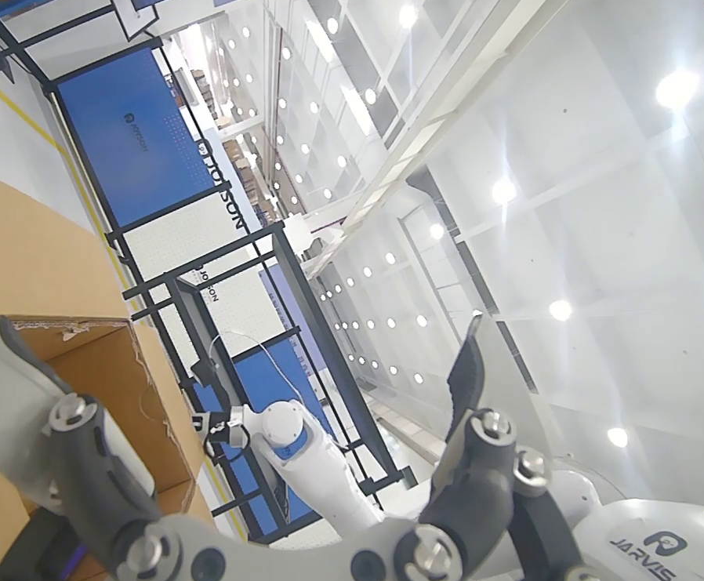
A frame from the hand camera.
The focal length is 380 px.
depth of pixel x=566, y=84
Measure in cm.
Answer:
423.7 cm
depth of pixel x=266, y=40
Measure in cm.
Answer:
503.8 cm
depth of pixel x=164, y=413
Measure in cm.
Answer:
45.5 cm
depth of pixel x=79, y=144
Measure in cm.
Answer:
296.1 cm
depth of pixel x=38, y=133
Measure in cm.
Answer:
237.4 cm
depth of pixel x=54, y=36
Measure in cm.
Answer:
255.5 cm
